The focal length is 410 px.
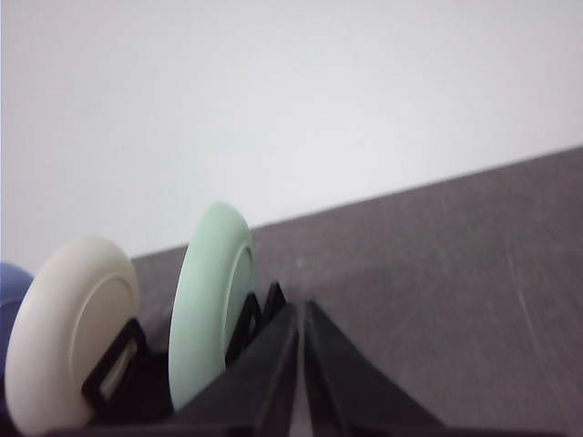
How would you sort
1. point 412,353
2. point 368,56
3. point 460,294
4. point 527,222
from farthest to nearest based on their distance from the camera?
point 368,56
point 527,222
point 460,294
point 412,353

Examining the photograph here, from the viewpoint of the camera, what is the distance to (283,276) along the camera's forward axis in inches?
23.34

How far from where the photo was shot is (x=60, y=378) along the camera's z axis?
33.7cm

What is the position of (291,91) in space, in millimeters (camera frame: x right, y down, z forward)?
(-14, -209, 683)

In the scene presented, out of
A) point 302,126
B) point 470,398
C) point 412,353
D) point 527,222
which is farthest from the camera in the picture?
point 302,126

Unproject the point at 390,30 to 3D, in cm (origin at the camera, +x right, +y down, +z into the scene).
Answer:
(13.9, -28.6, 63.2)

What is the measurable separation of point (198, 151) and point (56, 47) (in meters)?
0.282

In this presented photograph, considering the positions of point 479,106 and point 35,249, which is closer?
point 479,106

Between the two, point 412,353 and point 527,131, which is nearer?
point 412,353

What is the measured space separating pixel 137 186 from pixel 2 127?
0.861ft

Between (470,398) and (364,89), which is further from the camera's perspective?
(364,89)

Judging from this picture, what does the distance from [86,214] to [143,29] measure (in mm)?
375

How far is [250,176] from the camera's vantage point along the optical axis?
755 mm

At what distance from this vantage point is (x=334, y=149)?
0.721m

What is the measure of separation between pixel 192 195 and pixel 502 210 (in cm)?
52.7

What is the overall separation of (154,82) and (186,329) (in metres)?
0.536

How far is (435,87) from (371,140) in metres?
0.130

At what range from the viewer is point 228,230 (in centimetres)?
34.4

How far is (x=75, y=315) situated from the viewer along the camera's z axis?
349 mm

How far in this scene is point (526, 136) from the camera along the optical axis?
0.681 meters

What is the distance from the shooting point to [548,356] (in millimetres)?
342

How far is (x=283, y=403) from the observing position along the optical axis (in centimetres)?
9.2

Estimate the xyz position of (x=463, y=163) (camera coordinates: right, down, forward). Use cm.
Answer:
(28.1, -9.3, 71.1)
